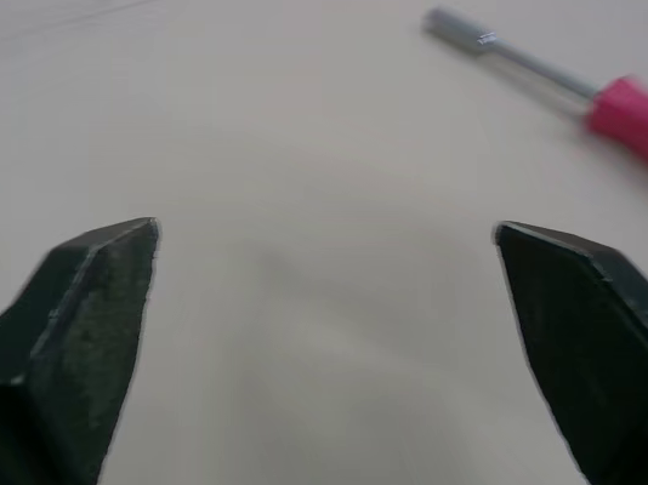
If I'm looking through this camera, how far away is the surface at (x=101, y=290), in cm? It's 7.0 cm away.
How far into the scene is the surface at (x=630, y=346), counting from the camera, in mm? It's roughly 61 mm from the lens.
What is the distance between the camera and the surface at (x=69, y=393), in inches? Roughly 2.4 in from the viewpoint.
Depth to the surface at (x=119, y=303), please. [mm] Roughly 76 mm from the viewpoint.
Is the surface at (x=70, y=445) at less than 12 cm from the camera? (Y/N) Y.
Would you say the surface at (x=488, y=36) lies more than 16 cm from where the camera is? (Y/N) Y.
